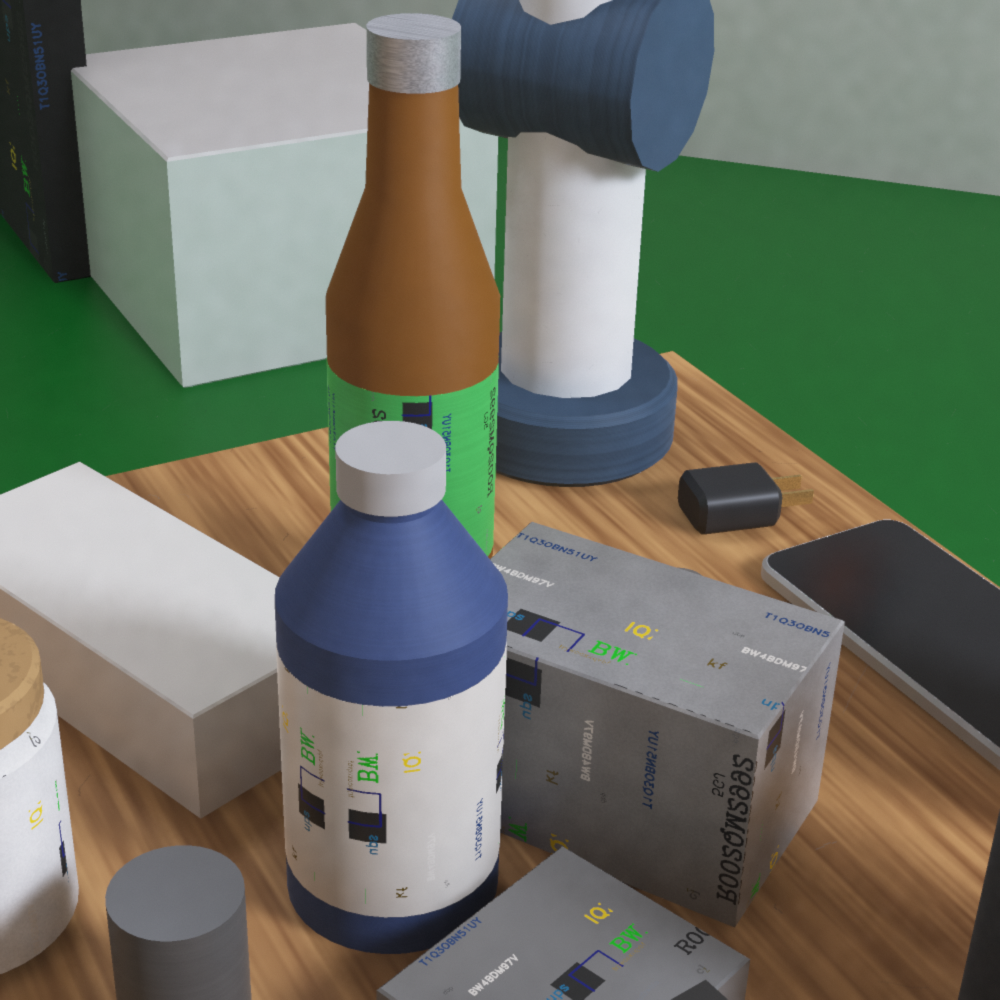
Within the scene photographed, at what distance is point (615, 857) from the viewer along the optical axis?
0.556 meters

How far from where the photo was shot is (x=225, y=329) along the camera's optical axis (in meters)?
2.509

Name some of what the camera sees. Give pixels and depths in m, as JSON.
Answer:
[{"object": "bottle", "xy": [391, 703], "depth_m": 0.483}]

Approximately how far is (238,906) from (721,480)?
334 mm

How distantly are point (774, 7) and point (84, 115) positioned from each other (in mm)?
1304

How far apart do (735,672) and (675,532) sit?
21.5 centimetres

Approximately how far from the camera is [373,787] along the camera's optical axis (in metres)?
0.498

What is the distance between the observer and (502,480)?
2.551ft

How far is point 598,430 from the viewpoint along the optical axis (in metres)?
0.757

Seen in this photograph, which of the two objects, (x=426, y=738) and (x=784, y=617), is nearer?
(x=426, y=738)

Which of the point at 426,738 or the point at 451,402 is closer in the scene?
the point at 426,738

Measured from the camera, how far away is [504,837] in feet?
1.893

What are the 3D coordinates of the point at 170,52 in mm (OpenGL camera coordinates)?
(-513, 696, -2758)

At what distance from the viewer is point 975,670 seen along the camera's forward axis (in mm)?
650

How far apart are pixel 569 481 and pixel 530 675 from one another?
0.777 ft

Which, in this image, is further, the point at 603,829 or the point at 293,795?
the point at 603,829

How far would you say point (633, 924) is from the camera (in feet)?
1.661

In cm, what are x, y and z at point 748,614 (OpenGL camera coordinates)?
(7.8, -3.6, -56.0)
